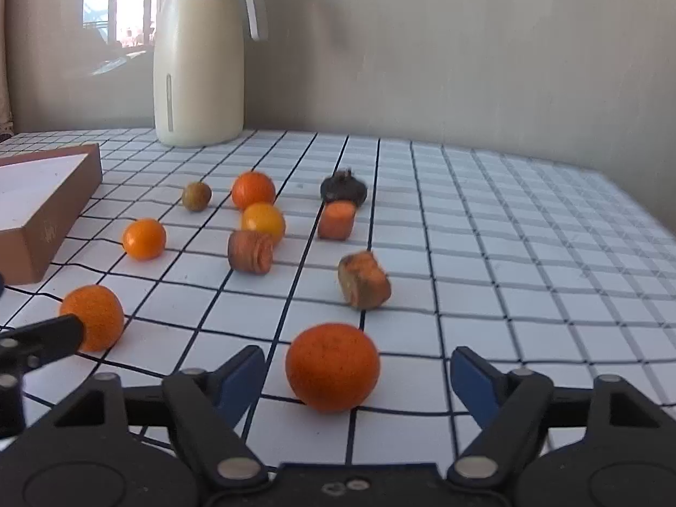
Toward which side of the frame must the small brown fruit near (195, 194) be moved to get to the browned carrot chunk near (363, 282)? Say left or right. Right
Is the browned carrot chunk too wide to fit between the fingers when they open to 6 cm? No
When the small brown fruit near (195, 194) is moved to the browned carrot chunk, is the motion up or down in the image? Down
